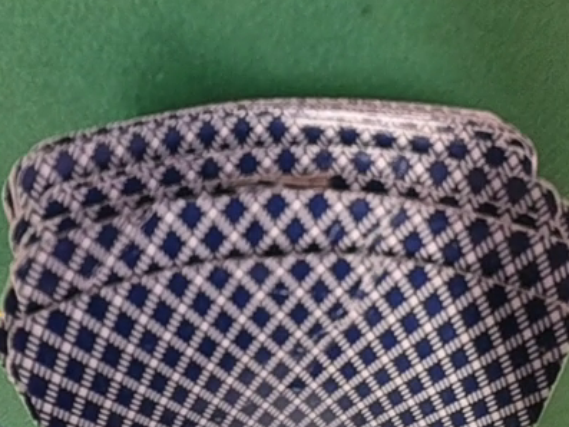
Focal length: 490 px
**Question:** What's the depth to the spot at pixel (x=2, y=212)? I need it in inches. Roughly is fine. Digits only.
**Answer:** 3

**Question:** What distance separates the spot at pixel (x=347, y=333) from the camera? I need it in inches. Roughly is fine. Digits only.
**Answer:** 2

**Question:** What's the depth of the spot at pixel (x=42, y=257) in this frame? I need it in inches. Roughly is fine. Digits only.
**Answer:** 2

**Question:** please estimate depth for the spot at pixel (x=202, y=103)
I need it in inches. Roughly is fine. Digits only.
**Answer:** 3

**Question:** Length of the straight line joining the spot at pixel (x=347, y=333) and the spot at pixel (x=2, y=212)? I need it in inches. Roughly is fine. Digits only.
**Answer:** 2

